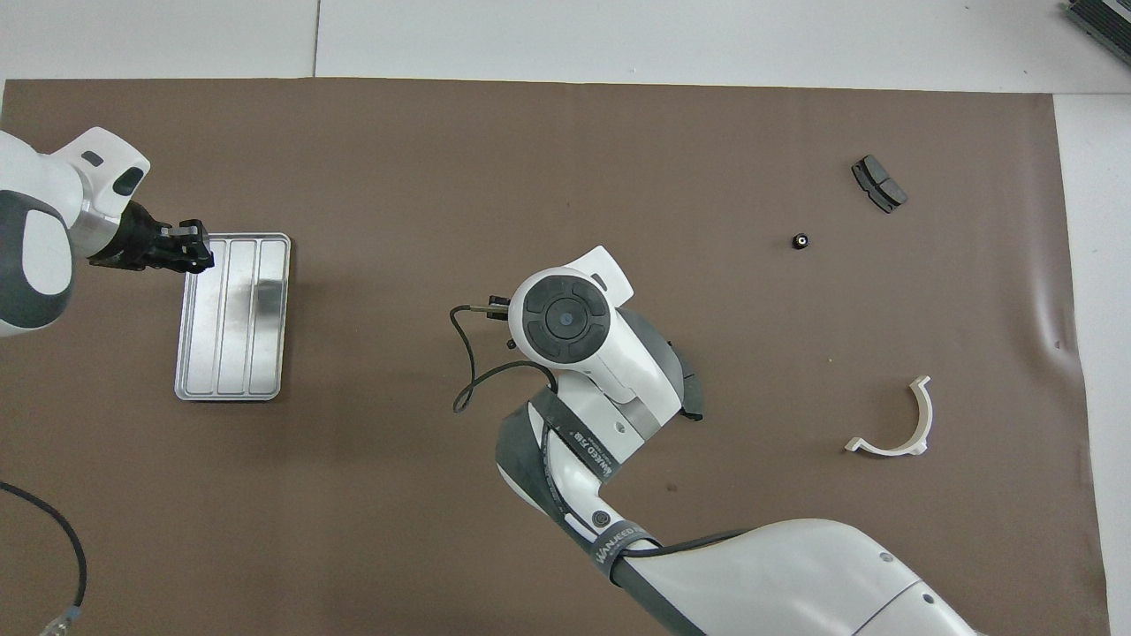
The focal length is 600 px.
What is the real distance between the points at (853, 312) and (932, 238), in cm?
16.4
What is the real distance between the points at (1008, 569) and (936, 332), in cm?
33.8
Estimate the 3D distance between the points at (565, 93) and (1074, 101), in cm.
78.2
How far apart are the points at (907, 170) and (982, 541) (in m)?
0.542
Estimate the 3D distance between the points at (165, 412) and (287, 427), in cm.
17.4
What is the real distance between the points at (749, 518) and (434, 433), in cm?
45.8
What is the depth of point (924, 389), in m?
0.855
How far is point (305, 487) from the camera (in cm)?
83.7
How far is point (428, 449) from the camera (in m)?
0.853
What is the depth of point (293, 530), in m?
0.824
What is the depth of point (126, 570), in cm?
81.8
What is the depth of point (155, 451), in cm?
84.2
